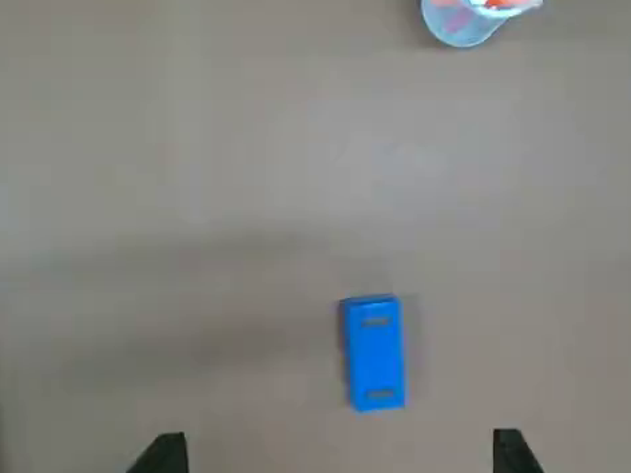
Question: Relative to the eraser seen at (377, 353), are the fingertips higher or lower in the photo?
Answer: In the photo, the fingertips appear lower than the eraser seen at (377, 353).

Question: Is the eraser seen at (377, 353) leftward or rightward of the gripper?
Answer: I'd say right.

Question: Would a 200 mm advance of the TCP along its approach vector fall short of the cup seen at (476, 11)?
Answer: Yep.

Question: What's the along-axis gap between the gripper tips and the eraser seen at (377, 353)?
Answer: About 33.8 cm.

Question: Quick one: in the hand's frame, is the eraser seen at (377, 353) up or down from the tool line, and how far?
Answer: Shift 8.3 cm down.

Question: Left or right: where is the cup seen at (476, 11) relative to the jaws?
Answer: My answer: right.

